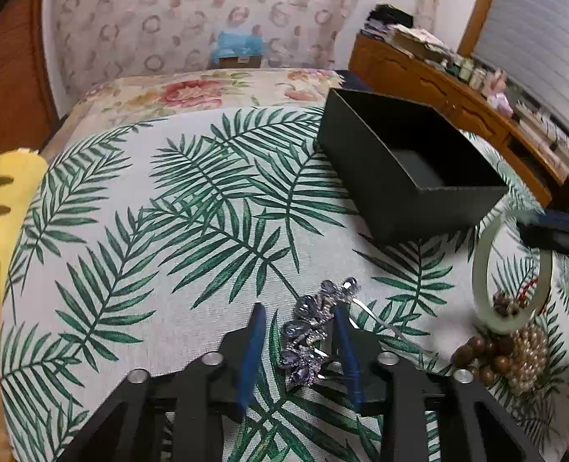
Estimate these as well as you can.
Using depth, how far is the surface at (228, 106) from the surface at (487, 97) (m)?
Roughly 1.453m
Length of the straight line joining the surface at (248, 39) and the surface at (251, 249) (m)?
Roughly 1.962m
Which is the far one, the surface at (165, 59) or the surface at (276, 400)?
The surface at (165, 59)
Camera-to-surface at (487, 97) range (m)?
Roughly 1.003m
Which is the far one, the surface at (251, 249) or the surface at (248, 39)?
The surface at (248, 39)
